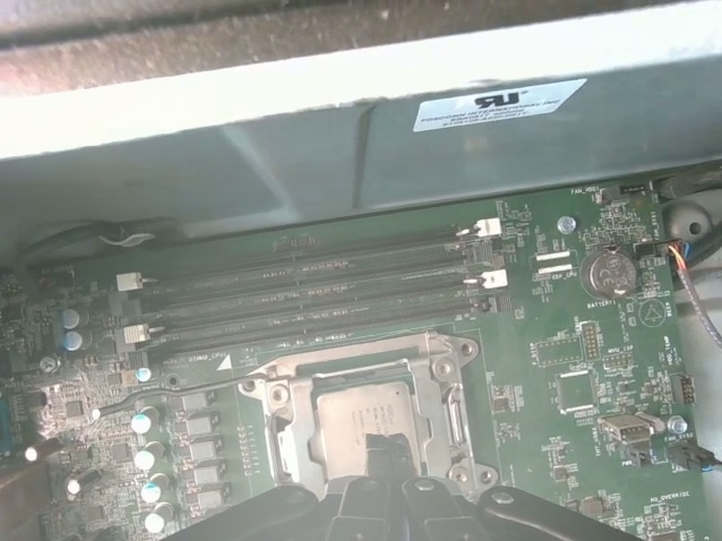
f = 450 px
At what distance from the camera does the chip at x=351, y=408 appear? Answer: 18.2 cm
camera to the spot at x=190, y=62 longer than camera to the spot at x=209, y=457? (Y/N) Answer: N
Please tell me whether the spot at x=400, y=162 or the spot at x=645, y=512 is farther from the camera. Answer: The spot at x=645, y=512
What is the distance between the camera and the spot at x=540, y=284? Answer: 19.4 cm
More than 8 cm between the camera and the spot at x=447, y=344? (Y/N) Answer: Y
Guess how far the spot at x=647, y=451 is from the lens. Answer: 18.4 cm
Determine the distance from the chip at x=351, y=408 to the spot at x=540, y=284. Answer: 9.7 cm
